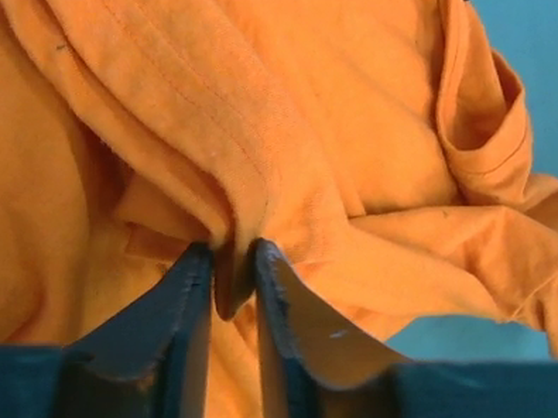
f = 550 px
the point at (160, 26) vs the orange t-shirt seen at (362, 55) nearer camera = the point at (160, 26)
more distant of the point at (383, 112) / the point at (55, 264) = the point at (383, 112)
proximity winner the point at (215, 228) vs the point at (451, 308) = the point at (215, 228)
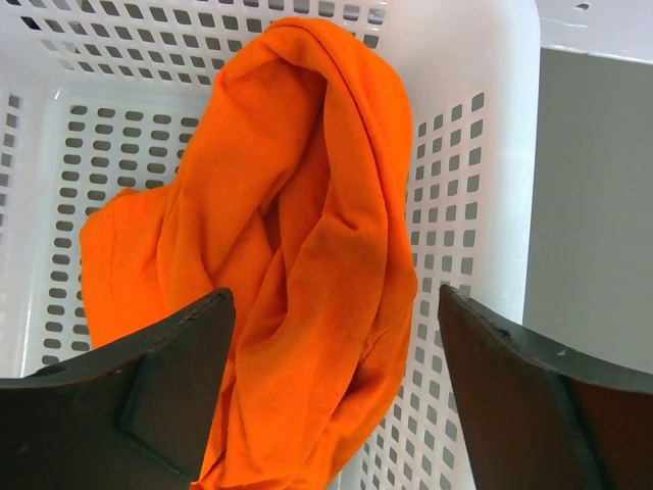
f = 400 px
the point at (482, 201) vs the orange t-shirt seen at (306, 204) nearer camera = the point at (482, 201)
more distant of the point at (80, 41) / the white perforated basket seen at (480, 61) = the point at (80, 41)
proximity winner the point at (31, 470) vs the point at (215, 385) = the point at (31, 470)
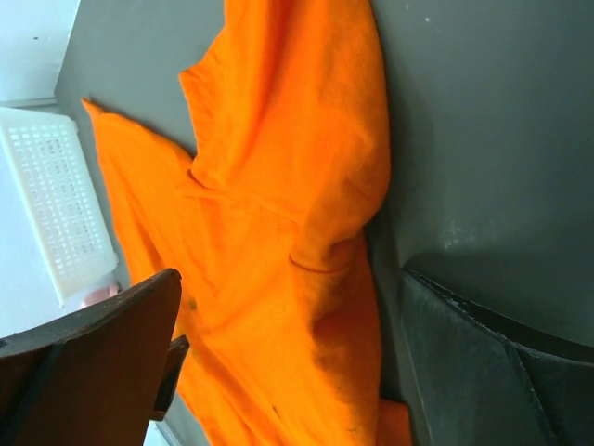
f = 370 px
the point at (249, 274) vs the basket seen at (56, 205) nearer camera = the point at (249, 274)
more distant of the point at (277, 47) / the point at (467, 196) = the point at (277, 47)
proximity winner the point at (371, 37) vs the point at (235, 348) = the point at (371, 37)
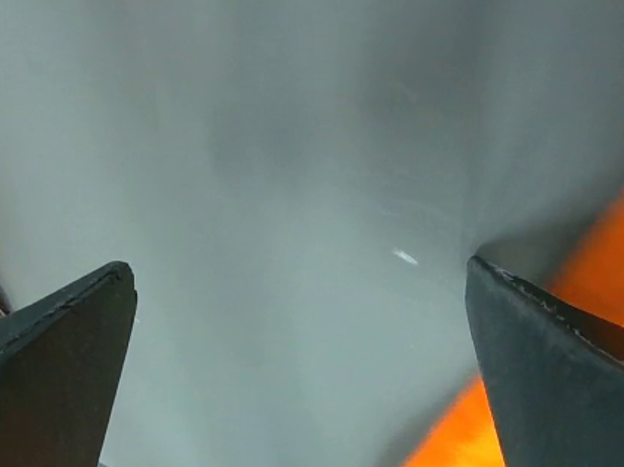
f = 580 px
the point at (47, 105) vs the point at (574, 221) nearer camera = the point at (574, 221)
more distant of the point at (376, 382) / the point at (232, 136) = the point at (376, 382)
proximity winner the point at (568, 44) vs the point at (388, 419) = the point at (568, 44)
